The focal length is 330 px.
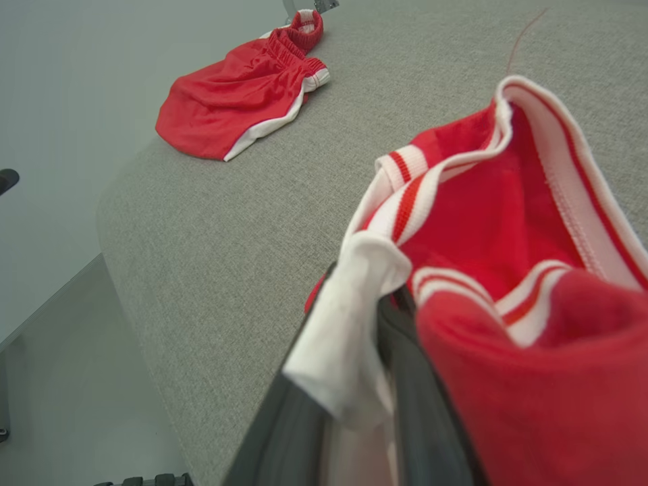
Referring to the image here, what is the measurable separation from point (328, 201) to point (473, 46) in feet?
0.562

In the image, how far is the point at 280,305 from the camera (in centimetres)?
17.9

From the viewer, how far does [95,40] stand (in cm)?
58.1

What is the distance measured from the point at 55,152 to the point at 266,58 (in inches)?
21.04

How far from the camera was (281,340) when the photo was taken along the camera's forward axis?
0.168 metres

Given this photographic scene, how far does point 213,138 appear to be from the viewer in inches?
11.24

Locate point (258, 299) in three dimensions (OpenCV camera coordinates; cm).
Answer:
(-3.6, 3.2, 18.8)

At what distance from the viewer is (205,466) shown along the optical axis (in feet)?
0.517

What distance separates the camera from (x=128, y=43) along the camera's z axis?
604mm

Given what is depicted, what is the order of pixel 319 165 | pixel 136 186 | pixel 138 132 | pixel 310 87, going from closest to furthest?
pixel 319 165
pixel 310 87
pixel 136 186
pixel 138 132

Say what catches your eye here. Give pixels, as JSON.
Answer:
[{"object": "cloth", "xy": [499, 237]}]

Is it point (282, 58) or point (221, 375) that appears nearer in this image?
point (221, 375)

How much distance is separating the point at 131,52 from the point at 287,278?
65.3 centimetres

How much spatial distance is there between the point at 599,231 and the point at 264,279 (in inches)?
6.52

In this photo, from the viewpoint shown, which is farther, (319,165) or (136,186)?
(136,186)

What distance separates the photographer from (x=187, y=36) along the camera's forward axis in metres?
0.644

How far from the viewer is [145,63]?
2.069 ft

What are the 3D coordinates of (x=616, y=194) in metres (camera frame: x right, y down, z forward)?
(0.129, -0.021, 0.133)
